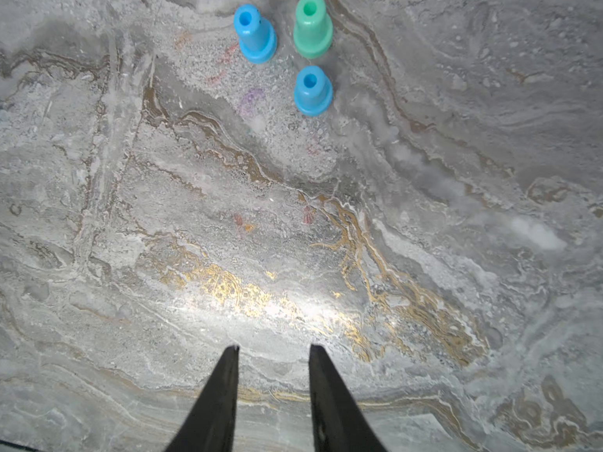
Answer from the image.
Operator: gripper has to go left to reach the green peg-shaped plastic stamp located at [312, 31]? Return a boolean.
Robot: false
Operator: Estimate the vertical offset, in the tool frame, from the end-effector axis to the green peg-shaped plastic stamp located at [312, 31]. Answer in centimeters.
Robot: Up by 10.8 centimeters.
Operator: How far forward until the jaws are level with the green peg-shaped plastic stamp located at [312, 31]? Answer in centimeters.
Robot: Roughly 12.5 centimeters.
